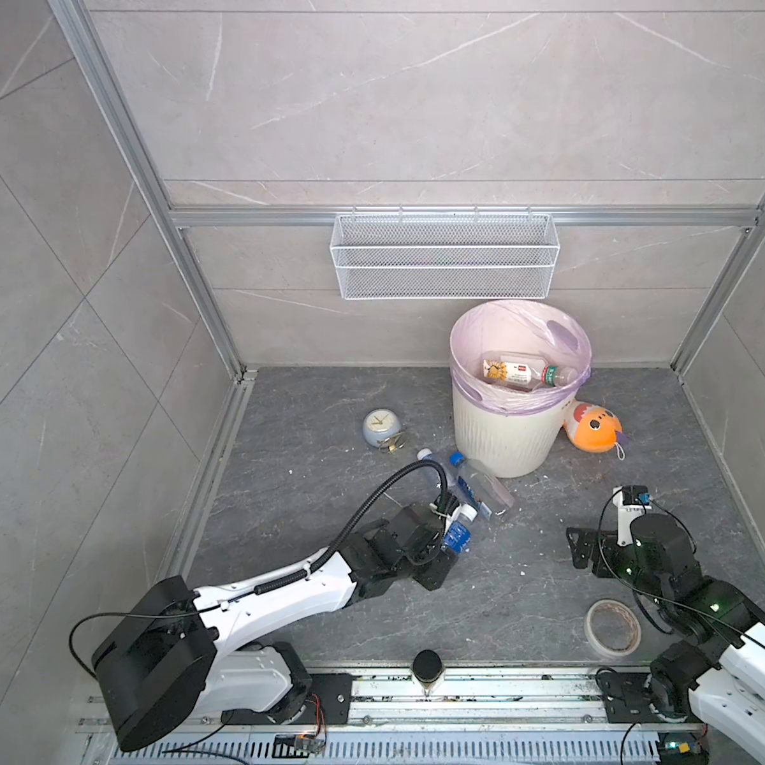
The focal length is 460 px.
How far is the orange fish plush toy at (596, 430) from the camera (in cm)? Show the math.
Endpoints: (590, 452), (603, 407)
Real size ≈ 10.0 cm
Size in the image = √((603 − 590)² + (452 − 407)²) = 47 px
Distance from the camera = focal length × real size ÷ size in the image = 460 × 10.0 ÷ 47 = 97.9 cm
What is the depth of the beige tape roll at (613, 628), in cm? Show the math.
Endpoints: (585, 628), (641, 628)
Real size ≈ 10.0 cm
Size in the image = 641 − 585 = 56 px
Distance from the camera = focal length × real size ÷ size in the image = 460 × 10.0 ÷ 56 = 82.1 cm
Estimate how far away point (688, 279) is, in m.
1.064
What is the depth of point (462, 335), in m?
0.924
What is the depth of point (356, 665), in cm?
80.6
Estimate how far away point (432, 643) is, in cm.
81.2
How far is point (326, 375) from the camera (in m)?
1.211
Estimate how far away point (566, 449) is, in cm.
106.4
